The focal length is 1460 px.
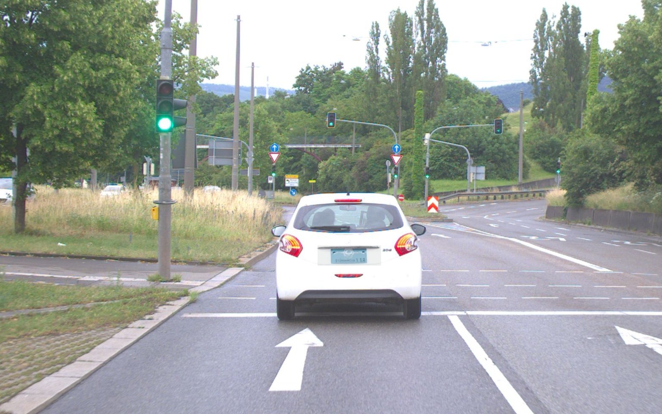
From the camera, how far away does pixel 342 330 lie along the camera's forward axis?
15.3 meters

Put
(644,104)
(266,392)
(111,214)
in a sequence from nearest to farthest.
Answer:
(266,392) < (111,214) < (644,104)

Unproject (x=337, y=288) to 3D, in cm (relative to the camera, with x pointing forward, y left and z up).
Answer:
(1570, -7, -87)

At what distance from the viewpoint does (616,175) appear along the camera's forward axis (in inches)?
3051

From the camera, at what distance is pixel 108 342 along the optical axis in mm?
13923

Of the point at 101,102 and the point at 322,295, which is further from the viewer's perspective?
the point at 101,102

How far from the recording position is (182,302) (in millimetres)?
18540

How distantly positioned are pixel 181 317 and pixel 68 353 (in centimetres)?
423

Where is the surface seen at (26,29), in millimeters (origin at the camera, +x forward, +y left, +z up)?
(30673, 6370, 3691)

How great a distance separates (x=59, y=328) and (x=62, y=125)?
16198 mm

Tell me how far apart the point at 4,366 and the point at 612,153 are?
68.4 m

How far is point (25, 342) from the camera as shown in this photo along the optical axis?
13.9m

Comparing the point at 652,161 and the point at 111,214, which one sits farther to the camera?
the point at 652,161

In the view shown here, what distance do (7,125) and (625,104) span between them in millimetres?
35266

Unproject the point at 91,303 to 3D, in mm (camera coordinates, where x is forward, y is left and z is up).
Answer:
(17043, 2782, -1115)

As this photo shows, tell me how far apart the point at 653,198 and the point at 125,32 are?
3565 centimetres

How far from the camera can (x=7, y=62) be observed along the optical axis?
99.0ft

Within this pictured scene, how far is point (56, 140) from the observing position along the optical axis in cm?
3049

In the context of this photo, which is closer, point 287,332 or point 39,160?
point 287,332

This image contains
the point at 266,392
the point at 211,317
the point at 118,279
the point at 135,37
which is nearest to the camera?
the point at 266,392

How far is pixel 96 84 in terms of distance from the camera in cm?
3100

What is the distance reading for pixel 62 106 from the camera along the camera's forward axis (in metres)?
30.3

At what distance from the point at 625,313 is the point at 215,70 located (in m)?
34.6
